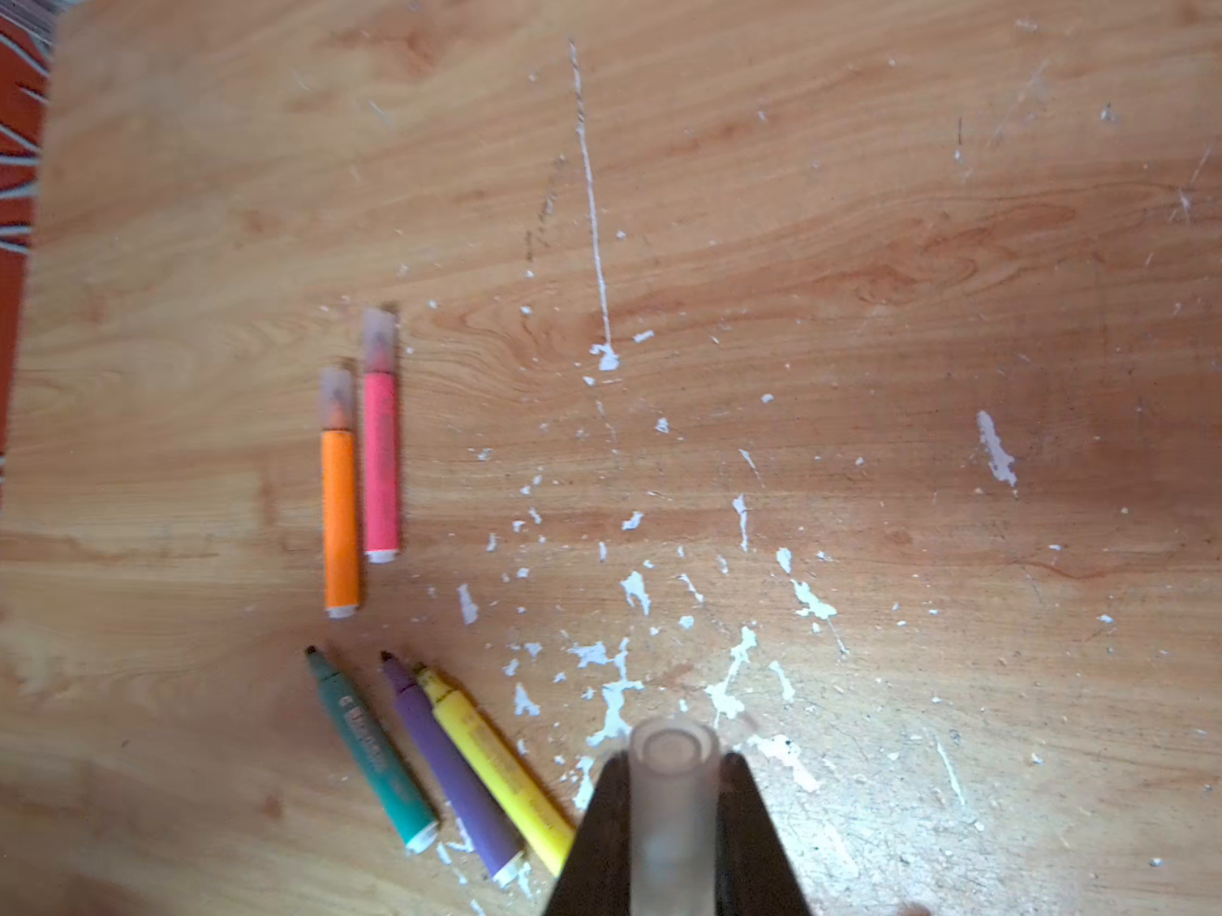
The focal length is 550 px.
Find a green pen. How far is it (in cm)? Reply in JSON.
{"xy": [374, 756], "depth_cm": 28.3}
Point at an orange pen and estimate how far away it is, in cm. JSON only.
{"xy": [342, 521], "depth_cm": 30.9}
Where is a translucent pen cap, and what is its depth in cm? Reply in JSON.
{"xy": [674, 809], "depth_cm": 7.6}
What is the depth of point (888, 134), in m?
0.237
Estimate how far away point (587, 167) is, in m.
0.288
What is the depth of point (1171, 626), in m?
0.187
